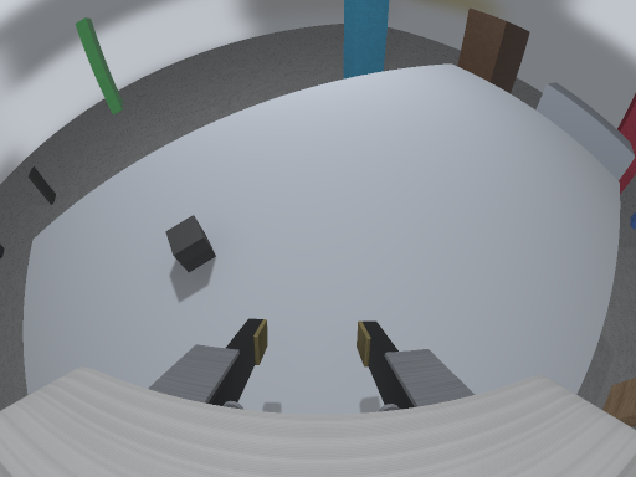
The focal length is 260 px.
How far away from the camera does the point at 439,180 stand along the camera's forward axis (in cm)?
24.5

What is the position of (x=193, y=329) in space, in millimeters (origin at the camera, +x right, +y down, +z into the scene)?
(-92, 67, 166)

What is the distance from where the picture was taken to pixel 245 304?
17.8 centimetres

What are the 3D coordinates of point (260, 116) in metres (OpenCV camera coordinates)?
(-0.082, -0.174, 0.332)

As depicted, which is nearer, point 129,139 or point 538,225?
point 538,225

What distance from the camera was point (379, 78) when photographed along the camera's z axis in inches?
16.14

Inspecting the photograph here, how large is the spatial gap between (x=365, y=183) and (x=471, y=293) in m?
0.14

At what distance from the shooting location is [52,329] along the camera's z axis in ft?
0.51

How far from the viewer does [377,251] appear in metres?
0.20

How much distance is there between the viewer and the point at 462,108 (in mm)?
350

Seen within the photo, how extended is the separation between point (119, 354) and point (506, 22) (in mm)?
1517

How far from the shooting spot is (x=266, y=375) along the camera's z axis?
14.9 centimetres

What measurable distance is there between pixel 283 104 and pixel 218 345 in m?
0.34

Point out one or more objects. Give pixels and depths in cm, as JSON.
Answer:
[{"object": "cube", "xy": [190, 244], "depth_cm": 17.6}]

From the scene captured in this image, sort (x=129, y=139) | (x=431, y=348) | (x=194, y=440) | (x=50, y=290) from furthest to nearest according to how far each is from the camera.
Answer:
(x=129, y=139) > (x=50, y=290) > (x=431, y=348) > (x=194, y=440)

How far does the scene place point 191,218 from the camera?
7.50 inches

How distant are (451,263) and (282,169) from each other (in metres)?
0.19

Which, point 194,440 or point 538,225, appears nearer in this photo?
point 194,440
